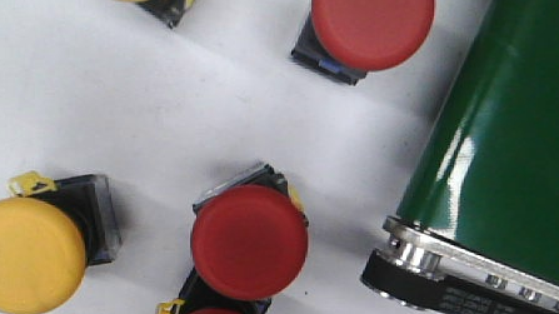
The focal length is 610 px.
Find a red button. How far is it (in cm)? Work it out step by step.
Pixel: (372, 1)
Endpoints: (312, 14), (433, 14)
Size in the image = 433 - 312 = 121 px
True size: about 3.8 cm
Distance from the camera = focal length * true size / size in the image = 610 * 3.8 / 121 = 19.2 cm
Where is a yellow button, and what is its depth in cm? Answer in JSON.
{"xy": [21, 248], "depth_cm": 19.5}
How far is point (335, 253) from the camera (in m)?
0.283
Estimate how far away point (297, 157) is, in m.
0.272
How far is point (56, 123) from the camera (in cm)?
26.0
